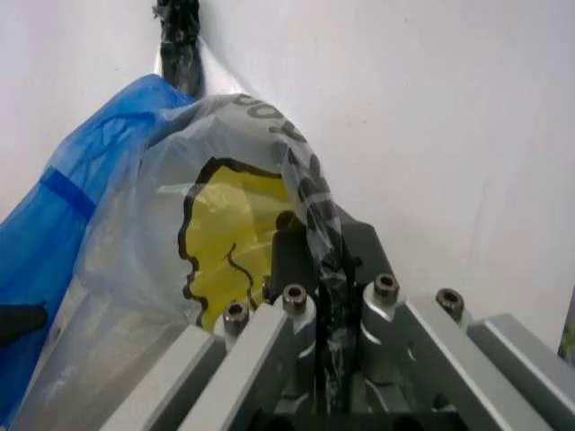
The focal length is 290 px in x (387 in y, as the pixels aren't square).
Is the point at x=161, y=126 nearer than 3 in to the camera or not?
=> No.
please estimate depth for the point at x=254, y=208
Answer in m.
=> ~0.121 m.
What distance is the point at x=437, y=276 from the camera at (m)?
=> ~0.384 m.
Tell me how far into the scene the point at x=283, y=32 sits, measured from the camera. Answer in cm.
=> ~34.9 cm.
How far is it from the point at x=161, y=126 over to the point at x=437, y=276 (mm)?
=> ~369 mm.
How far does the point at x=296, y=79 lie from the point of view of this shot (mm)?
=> ~358 mm.
